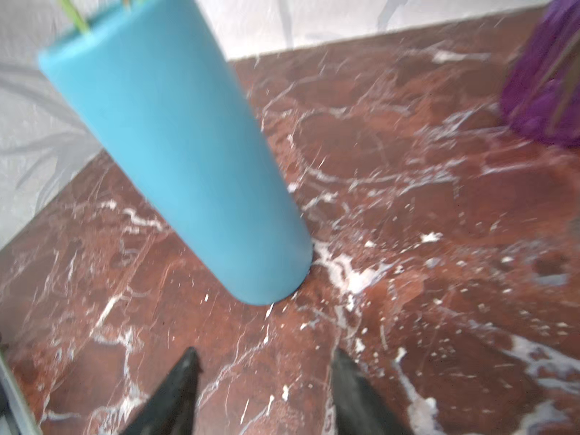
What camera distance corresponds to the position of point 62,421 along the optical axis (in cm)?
21.7

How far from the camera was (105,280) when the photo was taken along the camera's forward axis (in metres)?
0.309

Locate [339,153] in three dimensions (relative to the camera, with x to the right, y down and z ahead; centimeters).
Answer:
(6.2, -7.7, 32.9)

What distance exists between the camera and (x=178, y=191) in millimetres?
121

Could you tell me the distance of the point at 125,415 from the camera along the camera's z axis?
0.207 meters

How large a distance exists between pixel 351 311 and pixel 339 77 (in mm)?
372

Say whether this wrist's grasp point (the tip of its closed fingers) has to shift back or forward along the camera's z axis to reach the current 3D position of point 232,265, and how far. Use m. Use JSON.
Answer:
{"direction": "forward", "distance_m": 0.084}

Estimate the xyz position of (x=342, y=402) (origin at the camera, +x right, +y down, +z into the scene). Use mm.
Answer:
(17, 57, 83)

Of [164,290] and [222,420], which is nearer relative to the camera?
[222,420]

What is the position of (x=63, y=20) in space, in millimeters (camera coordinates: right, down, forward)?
(-520, -425, 506)

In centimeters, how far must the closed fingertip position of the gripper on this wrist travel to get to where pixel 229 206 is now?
7.6

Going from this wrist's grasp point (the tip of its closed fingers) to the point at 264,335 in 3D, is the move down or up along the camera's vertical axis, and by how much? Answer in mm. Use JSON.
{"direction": "down", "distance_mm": 49}

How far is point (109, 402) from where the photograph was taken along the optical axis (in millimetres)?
217

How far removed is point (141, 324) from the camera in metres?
0.257

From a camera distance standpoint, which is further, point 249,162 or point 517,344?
point 517,344

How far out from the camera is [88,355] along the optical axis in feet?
0.822

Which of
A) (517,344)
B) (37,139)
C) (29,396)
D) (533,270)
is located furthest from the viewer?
(37,139)

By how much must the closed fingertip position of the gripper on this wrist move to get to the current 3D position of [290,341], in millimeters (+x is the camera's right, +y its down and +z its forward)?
(11, 50, 120)

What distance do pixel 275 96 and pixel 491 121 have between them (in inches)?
12.48

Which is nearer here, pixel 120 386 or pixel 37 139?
pixel 120 386

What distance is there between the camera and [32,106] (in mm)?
484

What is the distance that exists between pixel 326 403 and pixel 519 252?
0.610 feet

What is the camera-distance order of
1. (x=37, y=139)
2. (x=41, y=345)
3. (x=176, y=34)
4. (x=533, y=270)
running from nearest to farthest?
(x=176, y=34)
(x=533, y=270)
(x=41, y=345)
(x=37, y=139)

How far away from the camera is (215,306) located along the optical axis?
24.8 centimetres

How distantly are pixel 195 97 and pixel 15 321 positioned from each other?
18.08 inches

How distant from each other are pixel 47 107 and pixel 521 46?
0.871m

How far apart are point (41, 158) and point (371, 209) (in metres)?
0.723
